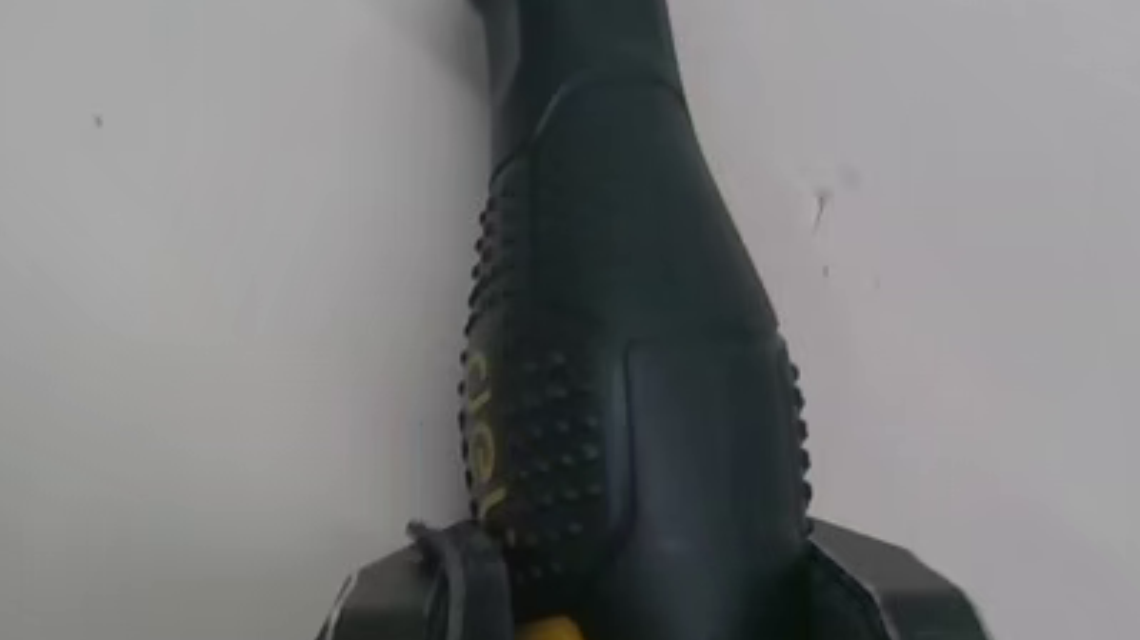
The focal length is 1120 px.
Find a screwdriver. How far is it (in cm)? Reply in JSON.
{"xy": [632, 427], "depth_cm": 8.3}
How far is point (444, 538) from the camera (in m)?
0.084
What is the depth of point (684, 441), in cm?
8.3
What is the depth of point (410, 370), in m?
0.099
